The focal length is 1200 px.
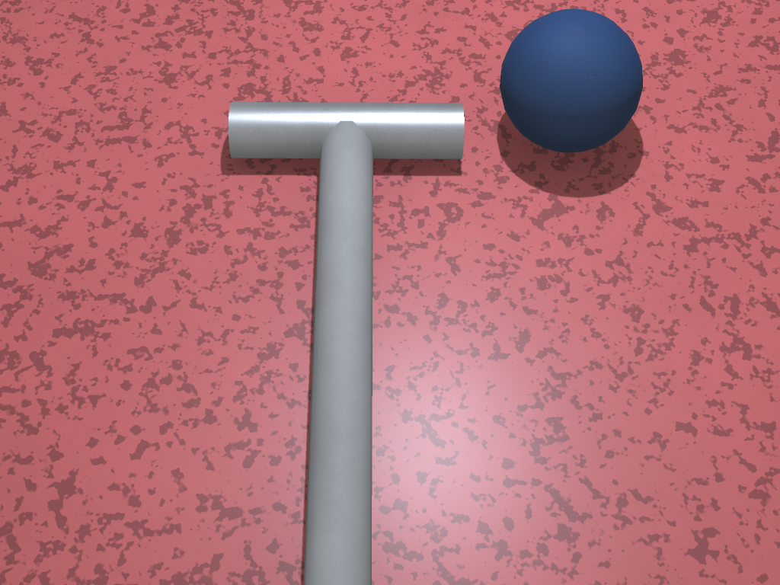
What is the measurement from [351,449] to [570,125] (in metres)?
0.186

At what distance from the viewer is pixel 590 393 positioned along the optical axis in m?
0.505

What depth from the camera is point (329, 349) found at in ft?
1.598

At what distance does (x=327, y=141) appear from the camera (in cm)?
55.7

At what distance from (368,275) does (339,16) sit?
18.7 centimetres

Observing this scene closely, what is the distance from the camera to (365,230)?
0.527 m

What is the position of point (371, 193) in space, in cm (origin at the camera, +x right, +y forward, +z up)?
(-0.9, 54.5, 4.5)

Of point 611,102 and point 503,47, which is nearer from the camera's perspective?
point 611,102

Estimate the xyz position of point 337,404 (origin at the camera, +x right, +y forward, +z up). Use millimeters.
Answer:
(-21, 471, -44)

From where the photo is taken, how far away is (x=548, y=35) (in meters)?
0.539

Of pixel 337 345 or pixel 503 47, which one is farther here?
pixel 503 47

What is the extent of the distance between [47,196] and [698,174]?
0.310m

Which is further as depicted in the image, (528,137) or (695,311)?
(528,137)

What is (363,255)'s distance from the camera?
0.518 metres

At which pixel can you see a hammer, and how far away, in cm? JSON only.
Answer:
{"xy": [343, 295], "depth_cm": 50.1}

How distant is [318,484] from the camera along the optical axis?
453 mm

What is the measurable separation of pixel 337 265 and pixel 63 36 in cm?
22.5

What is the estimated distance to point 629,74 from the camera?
1.773 feet
